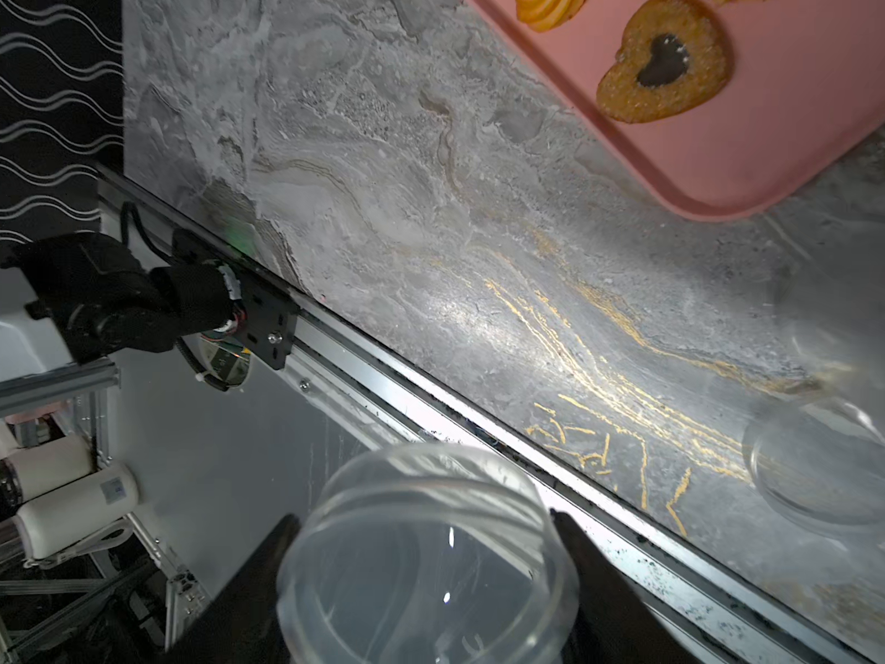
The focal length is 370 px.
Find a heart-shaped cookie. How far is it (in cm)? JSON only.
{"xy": [671, 70], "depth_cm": 17.1}
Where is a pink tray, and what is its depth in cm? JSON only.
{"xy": [837, 63], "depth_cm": 15.2}
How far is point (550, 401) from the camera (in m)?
0.243
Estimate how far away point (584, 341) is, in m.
0.225
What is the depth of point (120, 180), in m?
0.477
